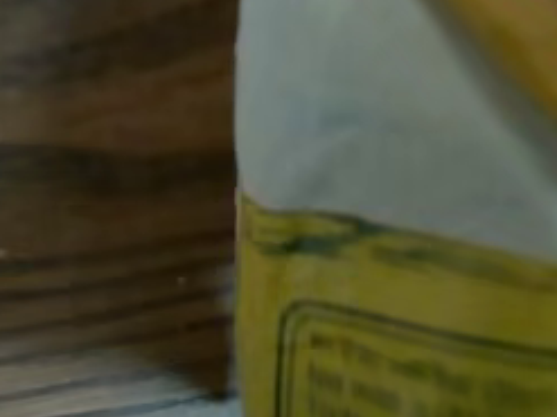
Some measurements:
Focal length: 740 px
[request] Looking at this photo, what's the depth of the spot at (x=325, y=167)?
[reply] about 0.068 metres
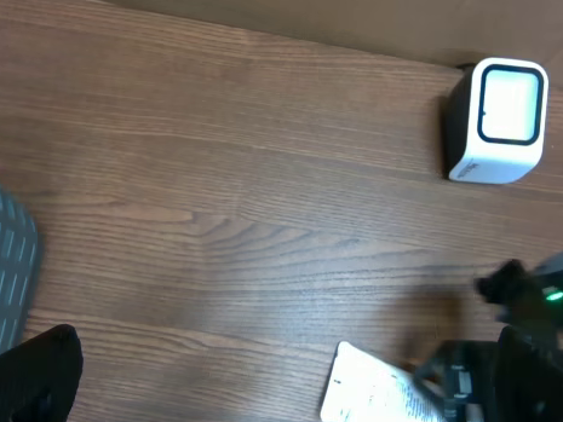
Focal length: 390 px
[request] Looking at this photo, what's the depth of the spot at (x=95, y=174)?
[reply] about 0.435 metres
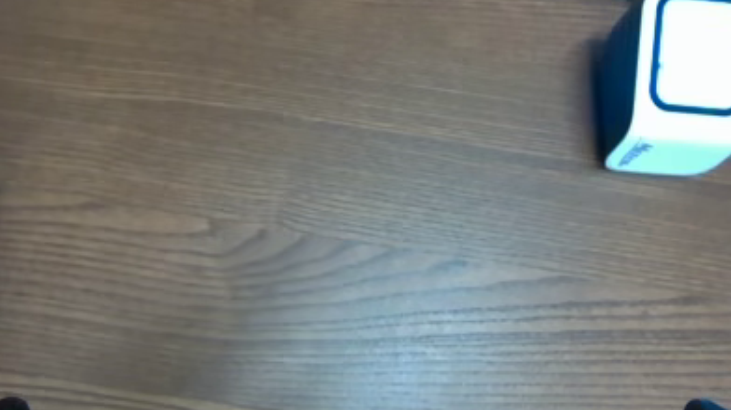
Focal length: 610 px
[request] Looking at this photo, what's the depth of the spot at (x=40, y=269)?
[reply] about 0.404 metres
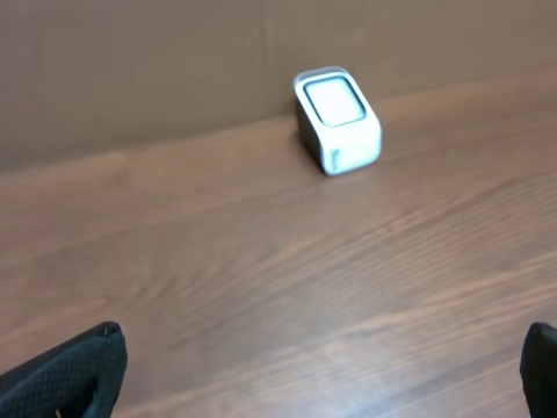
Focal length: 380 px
[request] Looking at this photo, what's the depth of the spot at (x=508, y=345)?
[reply] about 0.344 metres
